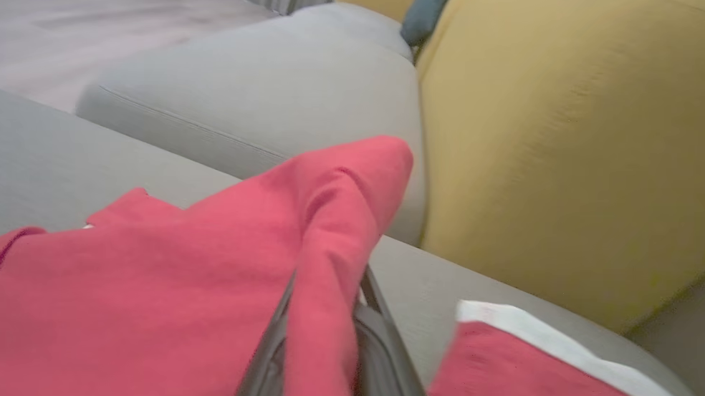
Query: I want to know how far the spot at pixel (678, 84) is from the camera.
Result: 0.350 meters
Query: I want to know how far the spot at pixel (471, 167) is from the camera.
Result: 0.505 meters
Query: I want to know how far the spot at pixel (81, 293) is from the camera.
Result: 0.112 meters
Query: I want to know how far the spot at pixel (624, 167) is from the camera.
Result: 0.386 meters
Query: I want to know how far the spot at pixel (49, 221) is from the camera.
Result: 0.214 meters
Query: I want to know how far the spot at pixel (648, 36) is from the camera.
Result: 0.354 meters
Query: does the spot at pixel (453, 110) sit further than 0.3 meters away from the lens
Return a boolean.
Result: true
